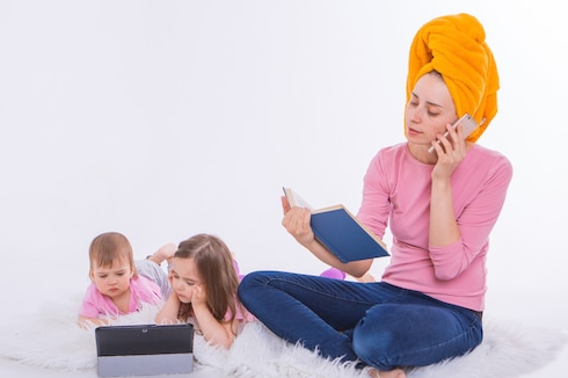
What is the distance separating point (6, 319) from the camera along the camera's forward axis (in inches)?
115

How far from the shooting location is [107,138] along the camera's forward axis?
426 centimetres

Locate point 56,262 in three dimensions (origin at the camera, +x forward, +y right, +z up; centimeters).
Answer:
(367, -105, -34)

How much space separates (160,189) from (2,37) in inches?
50.5

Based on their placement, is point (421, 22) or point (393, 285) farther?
point (421, 22)

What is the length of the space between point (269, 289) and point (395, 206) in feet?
1.51

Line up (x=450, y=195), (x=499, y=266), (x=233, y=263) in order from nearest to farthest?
(x=450, y=195), (x=233, y=263), (x=499, y=266)

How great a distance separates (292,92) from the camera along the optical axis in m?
4.45

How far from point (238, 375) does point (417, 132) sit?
86cm

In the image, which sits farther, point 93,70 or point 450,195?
point 93,70

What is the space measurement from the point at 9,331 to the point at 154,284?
54cm

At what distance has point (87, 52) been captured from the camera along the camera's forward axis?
4.42 metres

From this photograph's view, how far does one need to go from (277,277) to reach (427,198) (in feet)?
1.66

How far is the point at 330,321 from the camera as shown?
2425 mm

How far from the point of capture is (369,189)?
8.04ft

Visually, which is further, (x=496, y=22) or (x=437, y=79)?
(x=496, y=22)

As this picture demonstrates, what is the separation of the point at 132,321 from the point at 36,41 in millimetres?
2376

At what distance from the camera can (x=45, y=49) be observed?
441 centimetres

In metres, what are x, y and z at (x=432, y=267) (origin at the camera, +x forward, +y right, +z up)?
(2.35, 0.44, -0.23)

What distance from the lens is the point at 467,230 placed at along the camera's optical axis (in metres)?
2.24

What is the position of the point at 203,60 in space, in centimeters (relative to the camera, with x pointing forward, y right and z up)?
(444, -45, 72)

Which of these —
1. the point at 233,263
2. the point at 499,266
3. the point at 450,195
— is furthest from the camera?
the point at 499,266

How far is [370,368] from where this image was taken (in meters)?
2.19
